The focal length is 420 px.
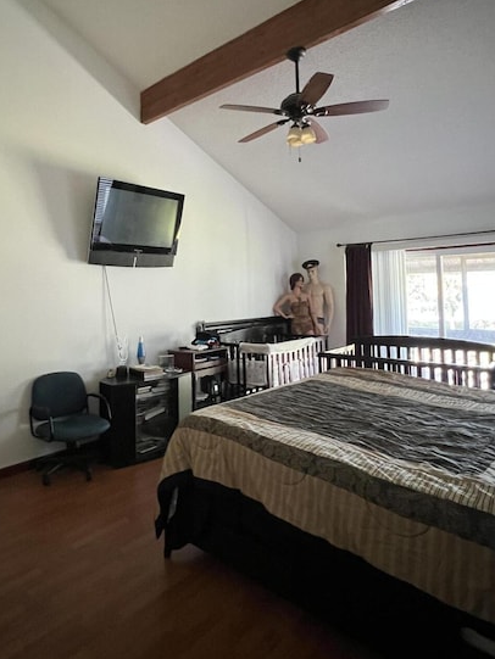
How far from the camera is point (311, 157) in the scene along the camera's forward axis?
443 centimetres

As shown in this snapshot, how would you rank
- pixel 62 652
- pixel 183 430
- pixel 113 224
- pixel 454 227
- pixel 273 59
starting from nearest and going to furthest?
pixel 62 652 < pixel 183 430 < pixel 273 59 < pixel 113 224 < pixel 454 227

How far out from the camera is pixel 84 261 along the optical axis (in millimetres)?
3558

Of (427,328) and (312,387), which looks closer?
(312,387)

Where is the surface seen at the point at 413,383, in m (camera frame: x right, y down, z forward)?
(1.11, 0.33, 3.07)

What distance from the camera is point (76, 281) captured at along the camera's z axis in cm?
352

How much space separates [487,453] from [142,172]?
3541 mm

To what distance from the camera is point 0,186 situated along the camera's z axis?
2.94 meters

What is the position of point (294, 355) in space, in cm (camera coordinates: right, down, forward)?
(49, 24, 476)

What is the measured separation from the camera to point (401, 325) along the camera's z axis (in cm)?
567

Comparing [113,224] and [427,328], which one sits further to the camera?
[427,328]

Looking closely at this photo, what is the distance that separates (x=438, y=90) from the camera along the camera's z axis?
10.8ft

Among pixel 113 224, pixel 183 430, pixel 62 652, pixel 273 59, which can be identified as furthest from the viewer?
pixel 113 224

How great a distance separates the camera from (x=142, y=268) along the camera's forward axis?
402 centimetres

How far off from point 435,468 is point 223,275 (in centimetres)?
364

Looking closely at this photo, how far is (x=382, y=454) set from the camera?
1.91m

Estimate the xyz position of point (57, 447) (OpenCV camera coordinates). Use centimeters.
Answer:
(-161, 97, 353)

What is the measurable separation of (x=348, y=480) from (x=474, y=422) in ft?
3.20

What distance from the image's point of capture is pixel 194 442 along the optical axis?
222 centimetres

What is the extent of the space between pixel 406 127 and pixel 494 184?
52.3 inches

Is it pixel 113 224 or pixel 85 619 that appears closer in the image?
pixel 85 619

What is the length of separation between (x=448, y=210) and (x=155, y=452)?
4.22 metres

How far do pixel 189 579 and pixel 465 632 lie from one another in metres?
1.17
